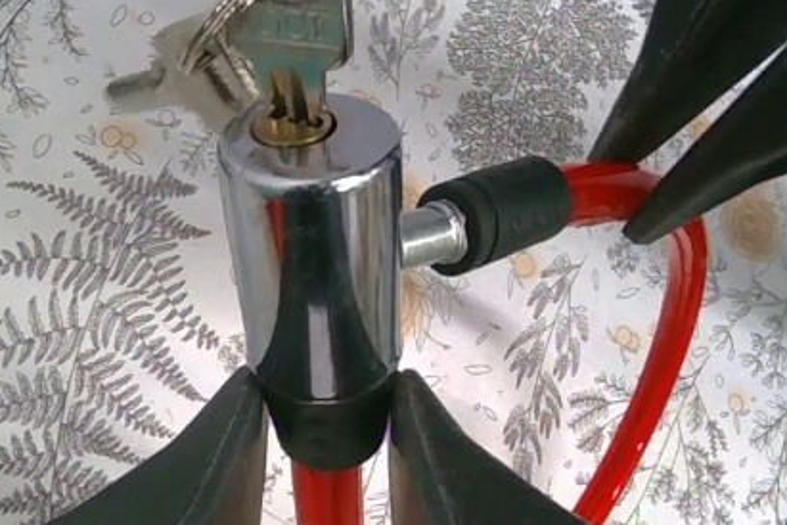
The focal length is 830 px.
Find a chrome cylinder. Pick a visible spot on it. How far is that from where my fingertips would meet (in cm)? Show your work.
Where the fingertips would meet: at (331, 383), depth ≈ 14.9 cm
Chrome cylinder: at (307, 194), depth ≈ 10.8 cm
Forward = object depth − fingertip depth = 10.8 − 14.9 = -4.1 cm
Right of the fingertips ≈ -0.3 cm
Down from the fingertips ≈ -3.0 cm
Total distance = √(forward² + right² + down²) = √((-4.1)² + (-0.3)² + (-3.0)²) = 5.1 cm
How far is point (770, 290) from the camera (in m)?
0.42
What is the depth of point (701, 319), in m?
0.41
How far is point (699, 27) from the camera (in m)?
0.14
